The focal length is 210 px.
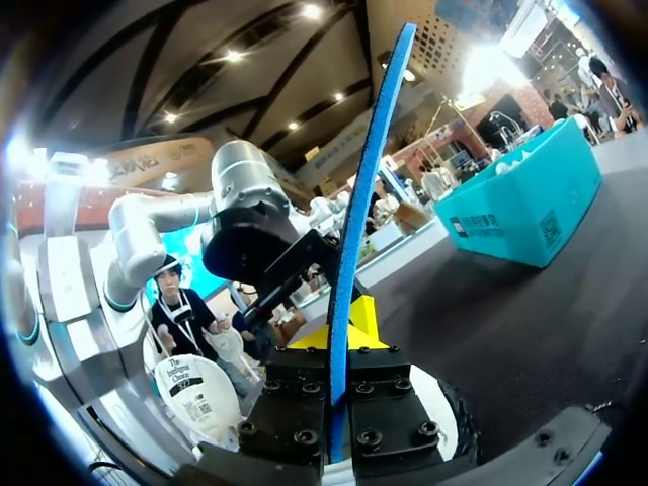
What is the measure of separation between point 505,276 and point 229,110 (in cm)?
623.8

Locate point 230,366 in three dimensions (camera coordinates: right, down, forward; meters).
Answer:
(-0.743, 0.804, 1.166)

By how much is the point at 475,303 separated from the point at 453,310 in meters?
0.040

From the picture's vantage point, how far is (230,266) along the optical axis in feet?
0.574

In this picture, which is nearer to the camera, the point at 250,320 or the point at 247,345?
the point at 250,320

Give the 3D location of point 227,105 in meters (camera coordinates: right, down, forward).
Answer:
(-2.857, -3.675, 4.005)

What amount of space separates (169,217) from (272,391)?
0.552 metres

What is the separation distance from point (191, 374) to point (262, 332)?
0.305ft

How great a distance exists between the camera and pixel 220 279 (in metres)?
1.350

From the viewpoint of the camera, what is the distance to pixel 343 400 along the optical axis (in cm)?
7.0

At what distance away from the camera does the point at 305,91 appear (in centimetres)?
485.3

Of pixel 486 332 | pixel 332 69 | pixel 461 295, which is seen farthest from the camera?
pixel 332 69

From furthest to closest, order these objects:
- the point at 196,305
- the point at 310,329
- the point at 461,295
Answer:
the point at 196,305 > the point at 310,329 > the point at 461,295

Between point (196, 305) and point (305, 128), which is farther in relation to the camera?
point (305, 128)

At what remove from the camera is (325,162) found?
21.965 feet

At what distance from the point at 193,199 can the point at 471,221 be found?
68.4 cm

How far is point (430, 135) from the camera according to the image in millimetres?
5545

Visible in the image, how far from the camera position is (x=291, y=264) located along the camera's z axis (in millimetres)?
193

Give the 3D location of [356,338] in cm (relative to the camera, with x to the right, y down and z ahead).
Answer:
(0.9, 4.3, 9.5)

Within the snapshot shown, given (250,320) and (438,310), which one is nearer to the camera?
(250,320)

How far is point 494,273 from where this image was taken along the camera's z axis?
28.5 cm

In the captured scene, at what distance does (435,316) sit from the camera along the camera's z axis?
1.015ft

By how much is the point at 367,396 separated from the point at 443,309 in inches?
11.84
